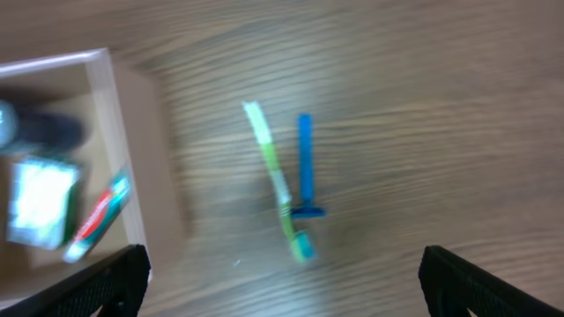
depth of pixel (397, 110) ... 32.0 cm.
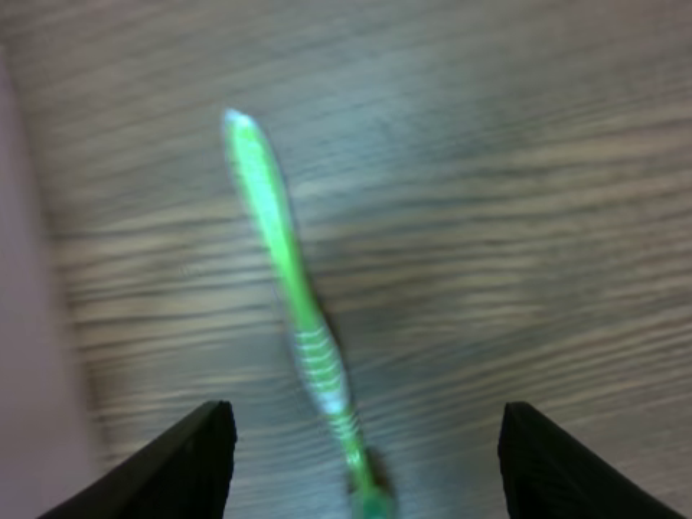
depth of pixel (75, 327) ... 18.8 cm.
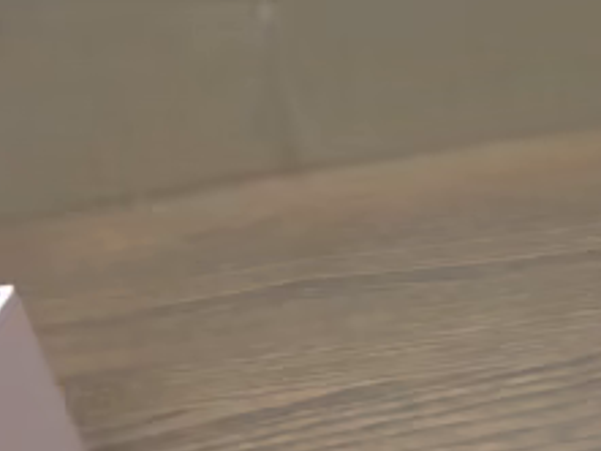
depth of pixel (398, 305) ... 46.9 cm.
